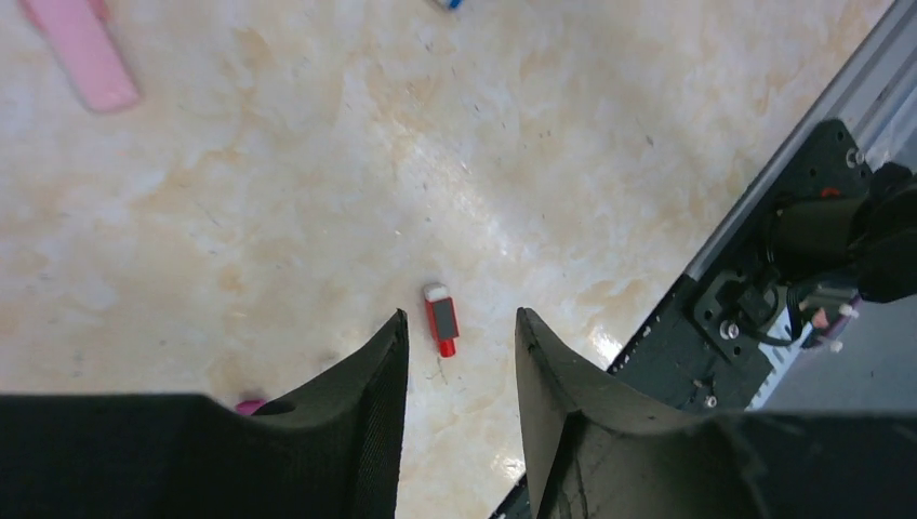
gap between jaw tips and the pink highlighter at (84, 27)?
A) 325 millimeters
B) 784 millimeters
C) 505 millimeters
D) 209 millimeters
Answer:
D
